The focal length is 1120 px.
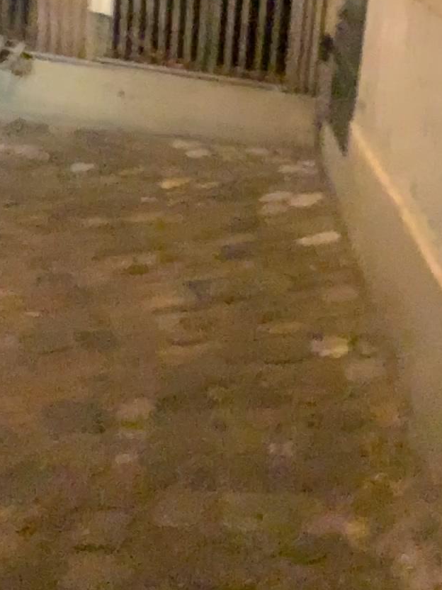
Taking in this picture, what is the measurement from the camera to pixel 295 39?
12.4 ft

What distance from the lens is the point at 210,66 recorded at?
12.8 ft

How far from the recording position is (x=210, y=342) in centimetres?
252

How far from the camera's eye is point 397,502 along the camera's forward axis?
6.49ft

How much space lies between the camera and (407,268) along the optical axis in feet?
7.15

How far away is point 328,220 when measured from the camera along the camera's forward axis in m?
3.20

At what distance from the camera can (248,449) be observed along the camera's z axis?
213cm

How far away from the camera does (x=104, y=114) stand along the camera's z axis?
4063 millimetres

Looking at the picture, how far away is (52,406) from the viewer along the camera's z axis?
2.23 m
